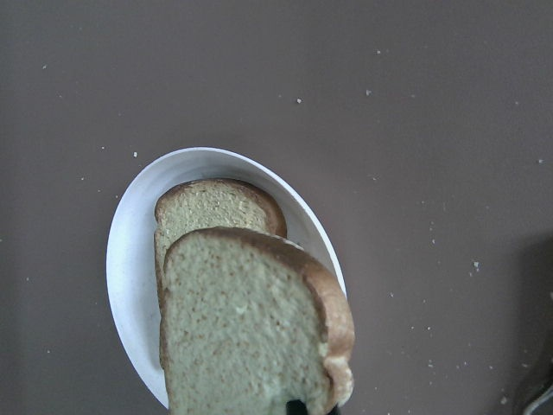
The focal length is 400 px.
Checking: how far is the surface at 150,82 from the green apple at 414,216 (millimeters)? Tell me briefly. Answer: I don't see a green apple.
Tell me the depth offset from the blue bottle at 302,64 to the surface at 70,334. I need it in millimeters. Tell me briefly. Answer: I don't see any blue bottle in this image.
